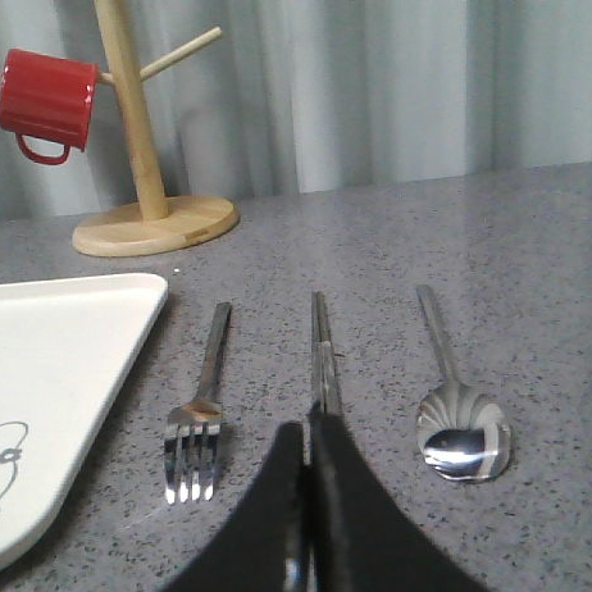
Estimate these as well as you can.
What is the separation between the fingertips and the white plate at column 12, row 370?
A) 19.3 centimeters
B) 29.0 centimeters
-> B
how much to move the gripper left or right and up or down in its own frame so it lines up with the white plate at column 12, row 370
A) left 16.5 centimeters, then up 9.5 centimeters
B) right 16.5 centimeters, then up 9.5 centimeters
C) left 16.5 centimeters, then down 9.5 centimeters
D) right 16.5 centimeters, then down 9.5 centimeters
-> C
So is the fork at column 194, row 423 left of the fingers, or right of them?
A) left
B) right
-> A
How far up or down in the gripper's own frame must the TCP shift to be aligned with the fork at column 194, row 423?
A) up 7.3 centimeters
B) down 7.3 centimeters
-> B
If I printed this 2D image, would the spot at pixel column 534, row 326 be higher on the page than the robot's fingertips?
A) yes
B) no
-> A
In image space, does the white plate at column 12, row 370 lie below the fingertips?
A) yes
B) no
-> B
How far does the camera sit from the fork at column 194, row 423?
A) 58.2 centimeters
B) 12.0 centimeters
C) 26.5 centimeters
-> C
